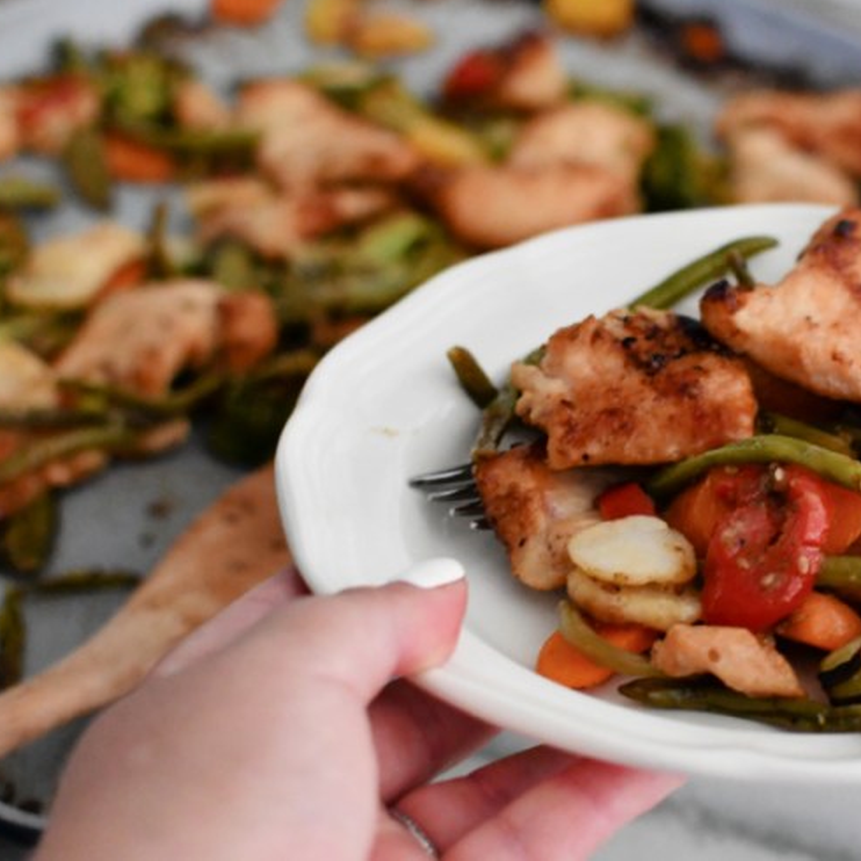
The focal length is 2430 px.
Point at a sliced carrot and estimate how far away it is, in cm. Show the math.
Position in the image: (582, 665)
Edge pixels: (536, 672), (656, 631)
Size in the image = √((656 - 536)² + (672 - 631)²) = 127 px
Real size ≈ 2.6 cm
Depth = focal length · real size / size in the image = 2430 · 2.6 / 127 = 49.7 cm
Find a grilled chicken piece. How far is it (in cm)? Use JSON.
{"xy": [847, 313], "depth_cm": 56.2}
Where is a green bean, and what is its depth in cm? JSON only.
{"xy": [842, 478], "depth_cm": 52.1}
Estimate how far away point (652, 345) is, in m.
0.56
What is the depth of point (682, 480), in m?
0.54
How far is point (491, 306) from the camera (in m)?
0.60
